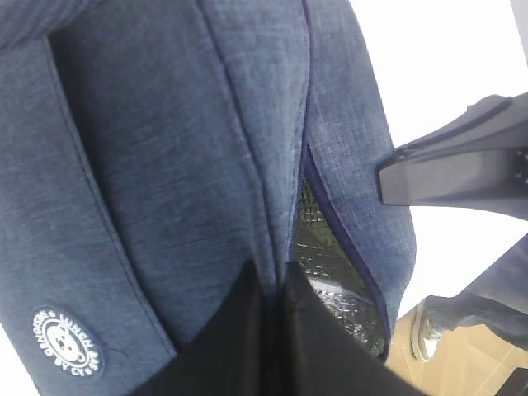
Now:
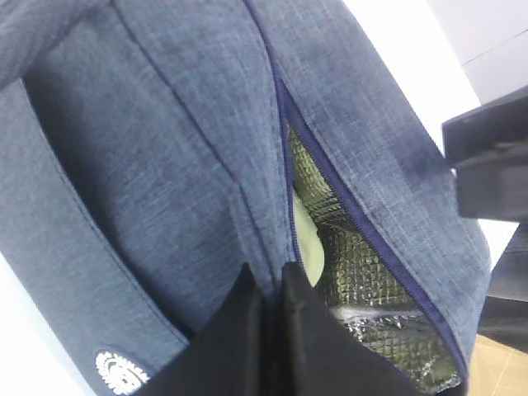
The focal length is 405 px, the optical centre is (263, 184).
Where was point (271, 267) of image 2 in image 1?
moved
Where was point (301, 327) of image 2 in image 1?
on the gripper
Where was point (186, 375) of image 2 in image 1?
on the gripper
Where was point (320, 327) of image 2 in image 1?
on the gripper
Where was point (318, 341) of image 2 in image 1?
on the gripper
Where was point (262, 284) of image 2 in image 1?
on the gripper
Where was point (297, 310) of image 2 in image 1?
on the gripper
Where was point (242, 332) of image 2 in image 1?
on the gripper
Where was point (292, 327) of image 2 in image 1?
on the gripper
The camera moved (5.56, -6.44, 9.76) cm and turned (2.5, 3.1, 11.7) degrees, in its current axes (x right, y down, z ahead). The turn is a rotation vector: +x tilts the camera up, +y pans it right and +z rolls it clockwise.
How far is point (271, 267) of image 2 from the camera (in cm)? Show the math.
Match in image 1: it moved, so can't triangulate
Estimated depth ~ 9.9 cm
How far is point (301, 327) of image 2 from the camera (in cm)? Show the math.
Match in image 1: it moves with the camera, so can't triangulate
Estimated depth ~ 8.2 cm
